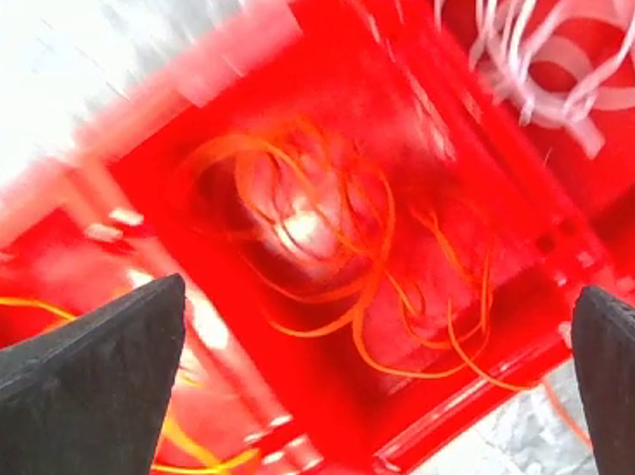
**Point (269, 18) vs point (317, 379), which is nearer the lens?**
Point (269, 18).

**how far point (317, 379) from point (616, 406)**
18.8 centimeters.

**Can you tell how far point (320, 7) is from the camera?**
23.3 centimeters.

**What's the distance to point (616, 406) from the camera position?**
11.1 centimeters.

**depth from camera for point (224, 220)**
31.8 centimeters.

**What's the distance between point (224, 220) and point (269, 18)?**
11.1 centimeters.

